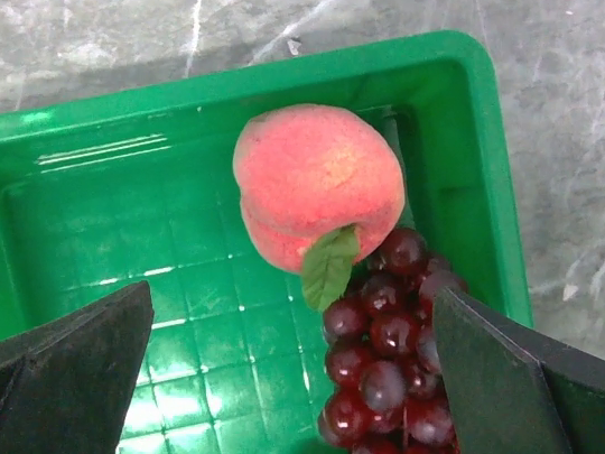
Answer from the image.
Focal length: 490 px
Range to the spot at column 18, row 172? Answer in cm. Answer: In this image, the depth of the spot at column 18, row 172 is roughly 23.4 cm.
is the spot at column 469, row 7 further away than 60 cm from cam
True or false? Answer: false
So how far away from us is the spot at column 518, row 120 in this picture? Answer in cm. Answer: In this image, the depth of the spot at column 518, row 120 is roughly 25.2 cm.
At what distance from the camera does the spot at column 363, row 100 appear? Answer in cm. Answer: The range from the camera to the spot at column 363, row 100 is 22.7 cm.
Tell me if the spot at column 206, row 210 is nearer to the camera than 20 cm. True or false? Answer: false
